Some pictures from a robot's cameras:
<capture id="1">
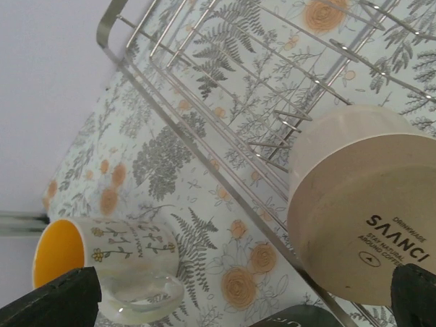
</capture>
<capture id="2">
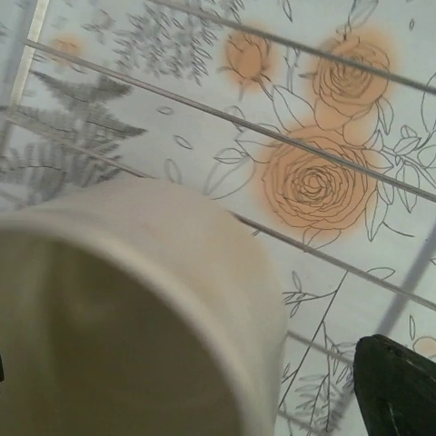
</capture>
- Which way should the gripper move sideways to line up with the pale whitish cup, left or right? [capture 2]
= left
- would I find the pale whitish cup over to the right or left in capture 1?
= right
